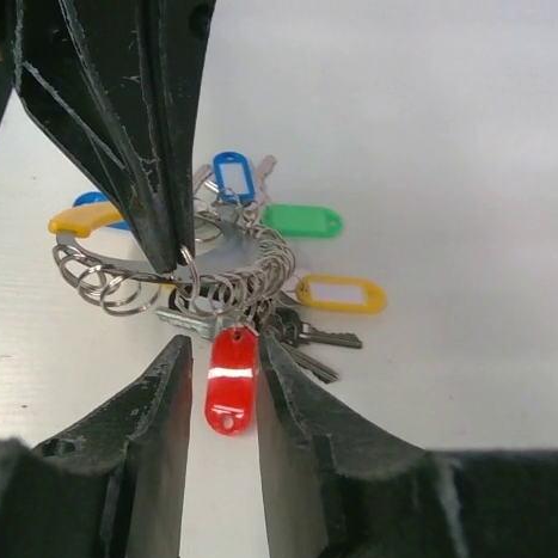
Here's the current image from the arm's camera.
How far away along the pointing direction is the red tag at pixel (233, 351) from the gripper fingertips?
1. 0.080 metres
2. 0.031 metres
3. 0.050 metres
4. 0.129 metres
2.
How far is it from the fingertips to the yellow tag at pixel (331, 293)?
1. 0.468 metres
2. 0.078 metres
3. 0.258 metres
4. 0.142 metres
4.
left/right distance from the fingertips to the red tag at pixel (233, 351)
Right by 0.004 metres
